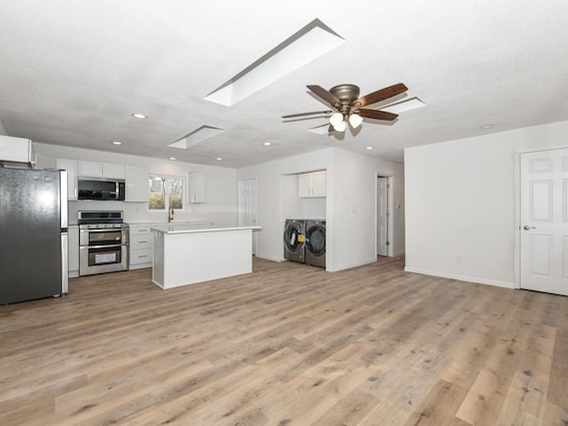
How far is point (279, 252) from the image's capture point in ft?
21.2

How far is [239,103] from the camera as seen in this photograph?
10.3 feet

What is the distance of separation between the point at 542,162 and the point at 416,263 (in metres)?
2.43

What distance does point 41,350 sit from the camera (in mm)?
2452

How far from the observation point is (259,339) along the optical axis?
2545 mm

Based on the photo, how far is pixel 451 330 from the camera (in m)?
2.63

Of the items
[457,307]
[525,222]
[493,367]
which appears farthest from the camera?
[525,222]

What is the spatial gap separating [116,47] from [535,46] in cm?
304

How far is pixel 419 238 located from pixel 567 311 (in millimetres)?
2234

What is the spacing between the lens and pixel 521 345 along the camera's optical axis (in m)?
2.31

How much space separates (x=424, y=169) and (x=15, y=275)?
20.4ft

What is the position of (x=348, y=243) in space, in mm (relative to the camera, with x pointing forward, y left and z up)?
(5580, -1324, -625)

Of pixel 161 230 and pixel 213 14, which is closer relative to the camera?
pixel 213 14

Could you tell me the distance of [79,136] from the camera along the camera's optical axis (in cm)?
470

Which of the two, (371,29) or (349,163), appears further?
(349,163)

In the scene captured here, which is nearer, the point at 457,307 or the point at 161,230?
the point at 457,307

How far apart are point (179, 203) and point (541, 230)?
23.0 ft

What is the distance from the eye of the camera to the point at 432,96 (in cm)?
283

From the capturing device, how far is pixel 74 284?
4601 millimetres

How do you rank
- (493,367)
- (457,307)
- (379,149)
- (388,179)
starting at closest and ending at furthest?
(493,367)
(457,307)
(379,149)
(388,179)

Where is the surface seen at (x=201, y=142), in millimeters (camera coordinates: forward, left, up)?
(4977, 1430, 1237)

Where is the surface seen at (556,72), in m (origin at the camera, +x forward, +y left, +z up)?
(2.27, -2.33, 1.20)

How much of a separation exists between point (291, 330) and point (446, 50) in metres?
2.70
